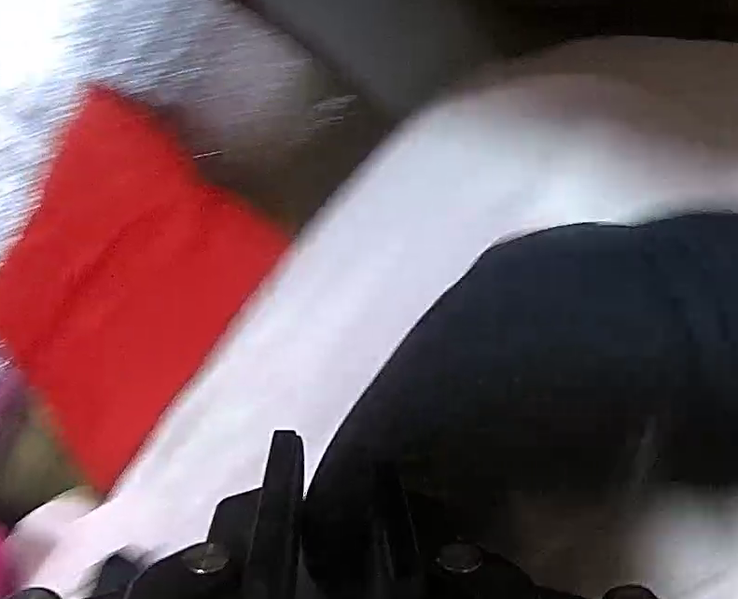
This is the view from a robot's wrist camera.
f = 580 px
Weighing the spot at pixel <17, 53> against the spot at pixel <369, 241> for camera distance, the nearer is the spot at pixel <369, 241>.
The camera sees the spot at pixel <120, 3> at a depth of 62 cm.
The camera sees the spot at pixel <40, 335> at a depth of 68 cm.
